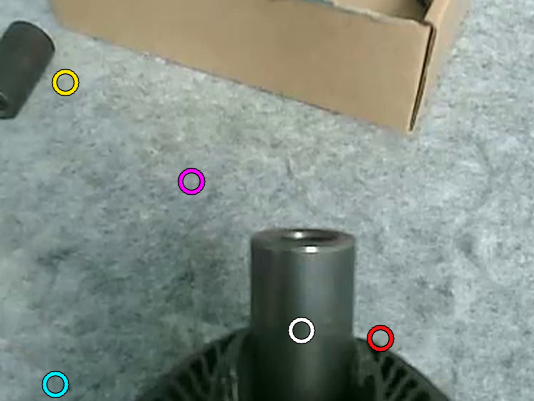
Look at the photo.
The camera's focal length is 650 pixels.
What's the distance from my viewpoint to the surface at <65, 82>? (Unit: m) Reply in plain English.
Along the camera's viewing axis, the surface at <65, 82> is 0.258 metres out.

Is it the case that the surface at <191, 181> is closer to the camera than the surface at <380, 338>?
no

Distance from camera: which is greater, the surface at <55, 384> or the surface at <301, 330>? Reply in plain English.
Looking at the surface at <55, 384> and the surface at <301, 330>, the one further back is the surface at <55, 384>.

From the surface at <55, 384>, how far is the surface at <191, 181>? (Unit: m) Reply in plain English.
The straight-line distance between the surface at <55, 384> and the surface at <191, 181> is 0.078 metres.

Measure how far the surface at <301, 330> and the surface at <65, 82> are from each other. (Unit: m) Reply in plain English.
The straight-line distance between the surface at <301, 330> and the surface at <65, 82> is 0.180 metres.

